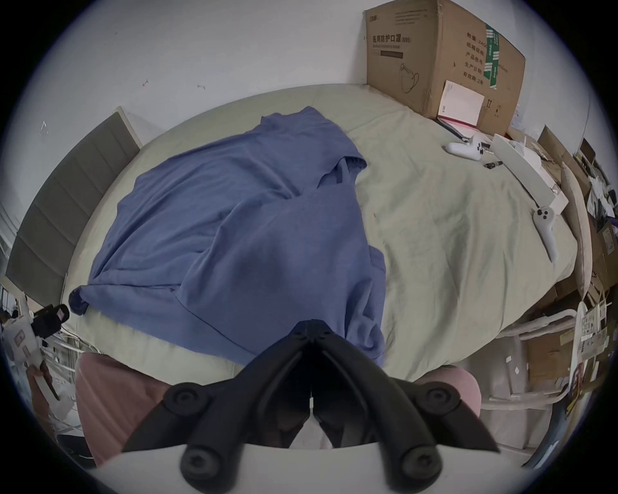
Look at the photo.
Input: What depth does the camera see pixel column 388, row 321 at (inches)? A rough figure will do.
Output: Maybe 6 in.
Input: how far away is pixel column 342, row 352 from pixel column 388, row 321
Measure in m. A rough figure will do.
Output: Roughly 0.11 m in a straight line.
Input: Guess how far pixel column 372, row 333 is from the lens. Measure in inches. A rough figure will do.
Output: 6 in or so.
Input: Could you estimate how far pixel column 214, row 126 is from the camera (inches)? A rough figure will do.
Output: Roughly 20 in from the viewpoint.
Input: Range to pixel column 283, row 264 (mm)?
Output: Around 186 mm.
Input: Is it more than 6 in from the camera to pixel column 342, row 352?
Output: No
